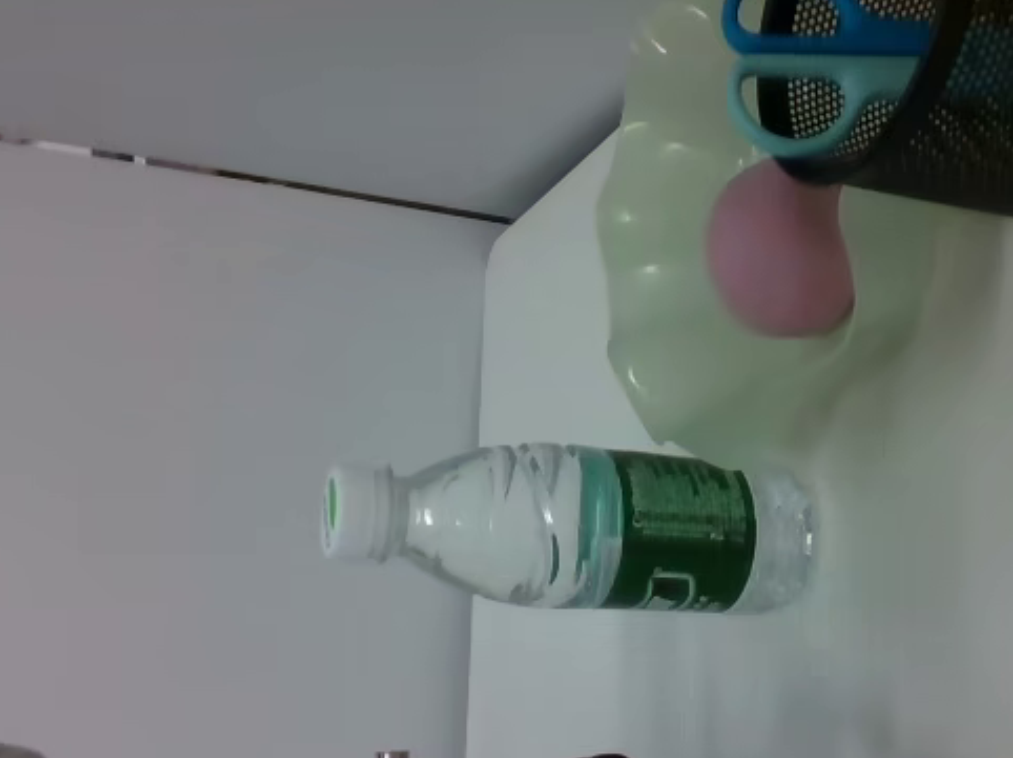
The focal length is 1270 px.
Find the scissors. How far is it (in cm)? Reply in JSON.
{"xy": [873, 57], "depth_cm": 31.6}
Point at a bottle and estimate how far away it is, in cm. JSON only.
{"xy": [555, 525], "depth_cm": 43.9}
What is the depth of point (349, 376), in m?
0.87
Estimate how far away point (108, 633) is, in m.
0.79
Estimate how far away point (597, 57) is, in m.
0.65
